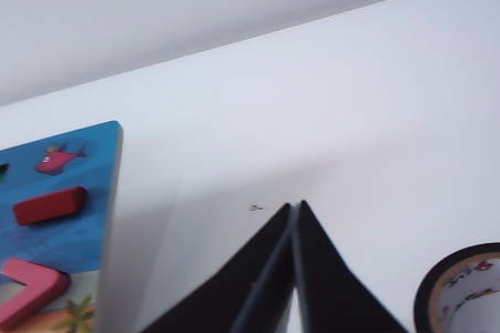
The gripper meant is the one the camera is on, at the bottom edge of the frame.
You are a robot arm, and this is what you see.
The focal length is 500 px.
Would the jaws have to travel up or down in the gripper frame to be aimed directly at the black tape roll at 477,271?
Down
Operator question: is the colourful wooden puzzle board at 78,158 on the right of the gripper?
Nope
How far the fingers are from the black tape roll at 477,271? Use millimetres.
137 millimetres
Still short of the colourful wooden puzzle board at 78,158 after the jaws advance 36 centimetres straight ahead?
Nope
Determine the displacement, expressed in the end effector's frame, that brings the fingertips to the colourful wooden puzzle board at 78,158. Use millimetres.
Left 135 millimetres; down 84 millimetres; forward 172 millimetres
